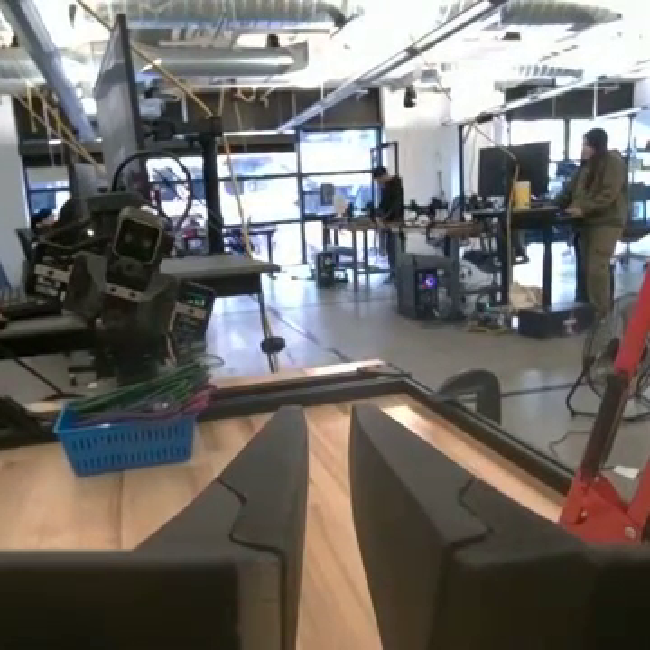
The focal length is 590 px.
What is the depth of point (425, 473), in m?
0.076
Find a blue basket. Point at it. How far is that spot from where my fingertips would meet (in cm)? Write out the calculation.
Where the fingertips would meet: pixel (330, 429), depth ≈ 10.9 cm
Blue basket: pixel (139, 443), depth ≈ 62.8 cm
Ahead = object depth - fingertip depth = 62.8 - 10.9 = 51.9 cm
Right of the fingertips ≈ -15.4 cm
Down from the fingertips ≈ 10.3 cm
Distance = √(ahead² + right² + down²) = √(51.9² + (-15.4)² + 10.3²) = 55.1 cm
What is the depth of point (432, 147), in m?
5.694
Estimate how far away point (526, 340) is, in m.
4.532
